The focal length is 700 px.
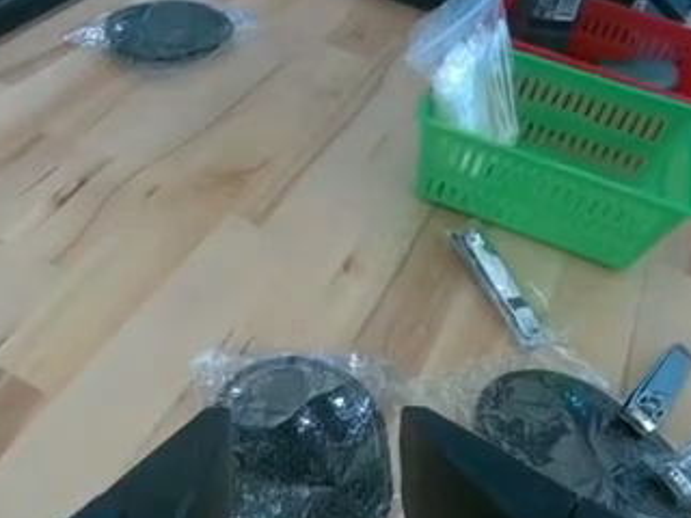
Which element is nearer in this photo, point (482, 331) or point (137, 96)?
point (482, 331)

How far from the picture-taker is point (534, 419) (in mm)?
314

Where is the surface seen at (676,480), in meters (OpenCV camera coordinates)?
(0.134, 0.091, 0.295)

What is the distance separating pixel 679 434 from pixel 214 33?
15.66 inches

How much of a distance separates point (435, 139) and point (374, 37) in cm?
20.3

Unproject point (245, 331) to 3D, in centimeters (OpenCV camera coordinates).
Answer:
(-4.8, 3.4, 32.9)

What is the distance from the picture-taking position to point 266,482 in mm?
266

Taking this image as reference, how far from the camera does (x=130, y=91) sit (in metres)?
0.457

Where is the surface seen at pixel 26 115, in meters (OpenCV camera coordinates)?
(-0.196, -0.089, 0.418)

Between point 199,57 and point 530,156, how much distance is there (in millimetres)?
249

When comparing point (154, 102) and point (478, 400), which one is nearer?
point (478, 400)

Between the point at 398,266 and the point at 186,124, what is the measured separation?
168mm

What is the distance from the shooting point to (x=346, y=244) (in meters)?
0.387

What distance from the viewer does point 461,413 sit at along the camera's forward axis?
31.8cm

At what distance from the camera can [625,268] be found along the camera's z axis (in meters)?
0.410

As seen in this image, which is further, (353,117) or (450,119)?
(353,117)

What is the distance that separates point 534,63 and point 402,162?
0.101 metres

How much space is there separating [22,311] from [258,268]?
4.64 inches

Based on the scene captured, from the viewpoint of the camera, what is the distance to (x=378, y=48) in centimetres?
55.7

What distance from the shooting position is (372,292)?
0.366 metres

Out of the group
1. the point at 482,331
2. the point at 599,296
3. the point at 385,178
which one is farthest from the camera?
the point at 385,178

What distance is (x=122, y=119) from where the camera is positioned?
17.02 inches

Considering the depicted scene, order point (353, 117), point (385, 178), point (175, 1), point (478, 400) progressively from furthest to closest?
1. point (175, 1)
2. point (353, 117)
3. point (385, 178)
4. point (478, 400)
